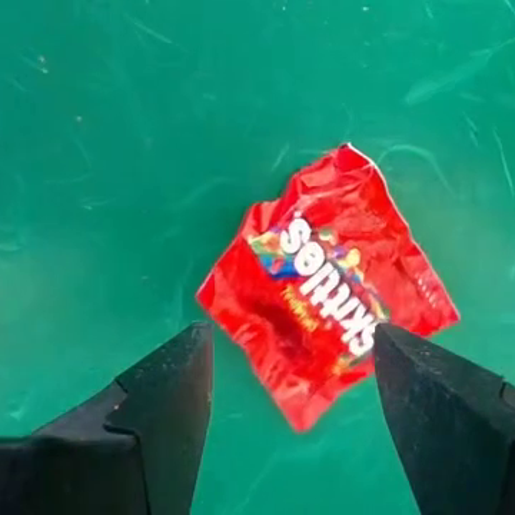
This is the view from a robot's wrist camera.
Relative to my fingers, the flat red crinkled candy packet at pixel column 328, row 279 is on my right.
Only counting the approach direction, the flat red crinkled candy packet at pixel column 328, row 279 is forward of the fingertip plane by 0.05 m.
